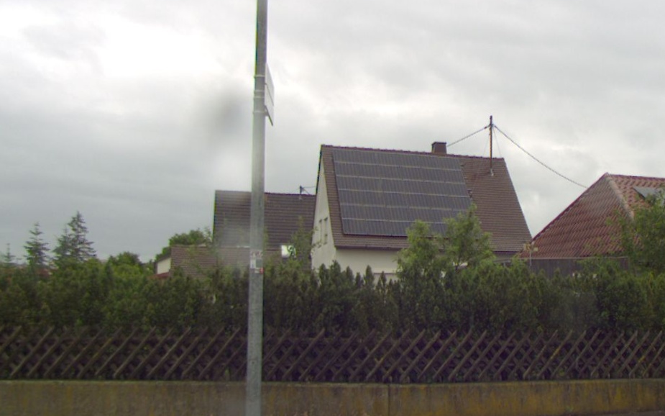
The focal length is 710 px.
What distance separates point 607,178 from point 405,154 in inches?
550

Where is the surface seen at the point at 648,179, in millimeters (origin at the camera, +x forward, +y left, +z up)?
(21558, -9820, 894)

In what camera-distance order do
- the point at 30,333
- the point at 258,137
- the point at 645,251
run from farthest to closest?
the point at 645,251
the point at 30,333
the point at 258,137

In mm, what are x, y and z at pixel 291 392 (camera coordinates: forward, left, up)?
(7671, 443, -1918)

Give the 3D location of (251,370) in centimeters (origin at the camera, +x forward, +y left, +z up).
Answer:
(730, 82, -159)

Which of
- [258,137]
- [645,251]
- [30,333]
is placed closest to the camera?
[258,137]

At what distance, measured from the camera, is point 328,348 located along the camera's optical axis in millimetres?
7995

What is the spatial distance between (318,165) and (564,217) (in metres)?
14.5

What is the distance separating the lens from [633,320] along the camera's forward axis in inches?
328

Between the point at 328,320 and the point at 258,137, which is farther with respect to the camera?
the point at 328,320

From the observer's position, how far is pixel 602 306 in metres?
8.49

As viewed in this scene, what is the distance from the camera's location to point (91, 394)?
789cm

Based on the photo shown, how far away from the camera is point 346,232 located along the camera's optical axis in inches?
1199

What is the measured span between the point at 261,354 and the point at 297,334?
0.47 meters

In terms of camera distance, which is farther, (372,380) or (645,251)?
(645,251)

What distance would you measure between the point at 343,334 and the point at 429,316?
1.03 m

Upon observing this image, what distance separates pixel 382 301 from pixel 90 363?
3.33 meters

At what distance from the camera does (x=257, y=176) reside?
753cm

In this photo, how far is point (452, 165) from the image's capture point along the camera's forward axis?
34568mm

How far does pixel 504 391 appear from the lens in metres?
7.86

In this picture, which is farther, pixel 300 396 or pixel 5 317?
pixel 5 317

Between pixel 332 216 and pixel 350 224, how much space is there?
86 cm

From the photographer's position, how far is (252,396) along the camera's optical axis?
23.6 ft
